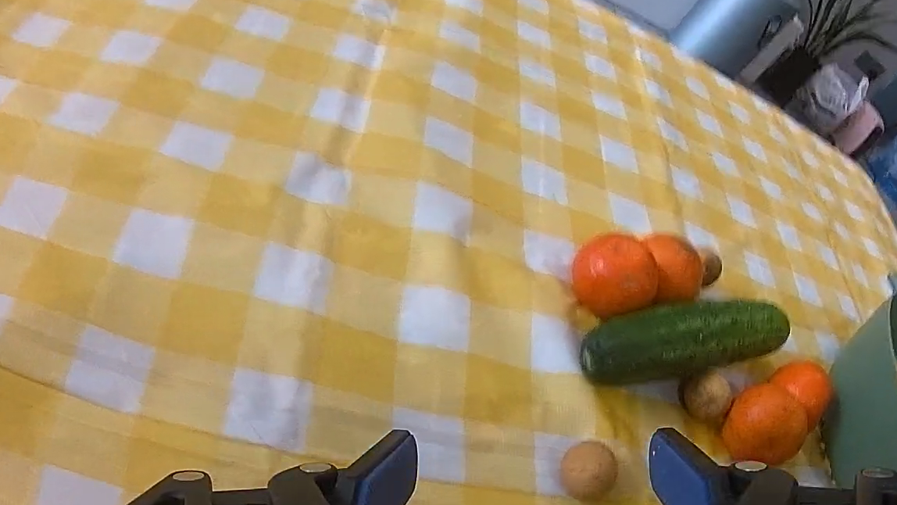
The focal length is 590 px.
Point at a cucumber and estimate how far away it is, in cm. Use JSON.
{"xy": [677, 339], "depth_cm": 27.0}
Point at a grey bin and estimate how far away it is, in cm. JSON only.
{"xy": [741, 11], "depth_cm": 144.1}
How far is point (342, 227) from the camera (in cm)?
24.8
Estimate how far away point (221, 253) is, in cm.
21.1
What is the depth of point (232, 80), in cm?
25.7
